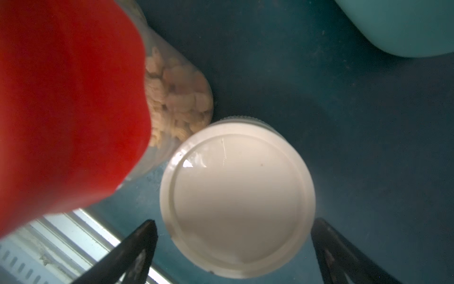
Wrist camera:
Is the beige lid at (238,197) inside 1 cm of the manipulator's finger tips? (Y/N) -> N.
